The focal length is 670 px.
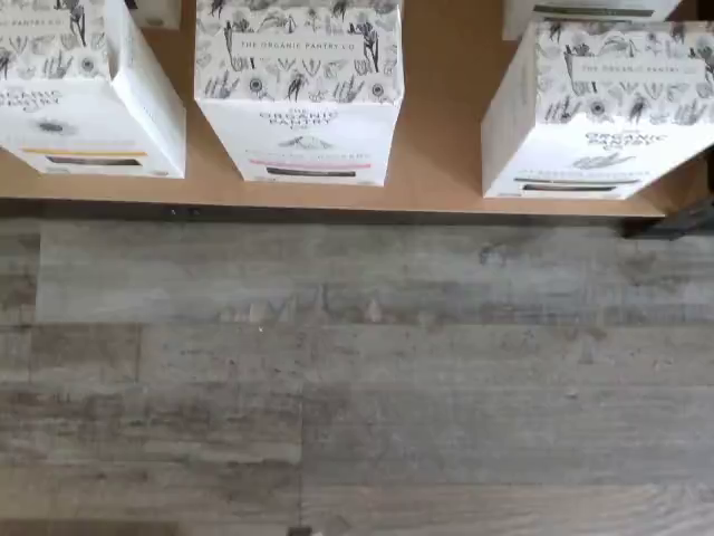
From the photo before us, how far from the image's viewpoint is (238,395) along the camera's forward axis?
0.612 metres

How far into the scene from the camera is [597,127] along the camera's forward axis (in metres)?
0.400

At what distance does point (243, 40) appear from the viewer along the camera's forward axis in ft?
1.293

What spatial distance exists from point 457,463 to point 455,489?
2.2 cm

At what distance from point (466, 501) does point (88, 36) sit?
0.470m

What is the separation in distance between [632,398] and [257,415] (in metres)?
0.343

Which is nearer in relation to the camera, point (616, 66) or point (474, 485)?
point (616, 66)

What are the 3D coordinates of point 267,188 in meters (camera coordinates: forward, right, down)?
(0.570, -0.085, -0.078)

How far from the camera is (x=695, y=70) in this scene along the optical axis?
393 millimetres

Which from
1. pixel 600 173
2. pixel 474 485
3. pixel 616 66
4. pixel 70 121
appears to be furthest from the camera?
pixel 474 485

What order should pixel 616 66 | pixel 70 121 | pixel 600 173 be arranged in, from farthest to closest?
1. pixel 600 173
2. pixel 70 121
3. pixel 616 66

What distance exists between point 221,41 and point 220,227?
264mm

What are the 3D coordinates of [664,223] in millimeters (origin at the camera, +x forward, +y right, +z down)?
(590, 259, -49)

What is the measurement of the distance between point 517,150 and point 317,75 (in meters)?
0.141

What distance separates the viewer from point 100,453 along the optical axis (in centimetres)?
60.3

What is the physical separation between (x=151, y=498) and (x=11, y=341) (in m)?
0.192

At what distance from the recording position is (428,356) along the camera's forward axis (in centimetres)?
62.2

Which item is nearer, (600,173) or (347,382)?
(600,173)

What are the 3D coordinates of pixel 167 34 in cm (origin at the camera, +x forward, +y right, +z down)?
(58.6, -17.2, -21.3)

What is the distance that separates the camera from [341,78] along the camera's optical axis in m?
0.393

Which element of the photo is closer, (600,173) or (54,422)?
(600,173)

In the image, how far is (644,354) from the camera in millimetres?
628

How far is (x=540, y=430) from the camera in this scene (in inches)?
24.17
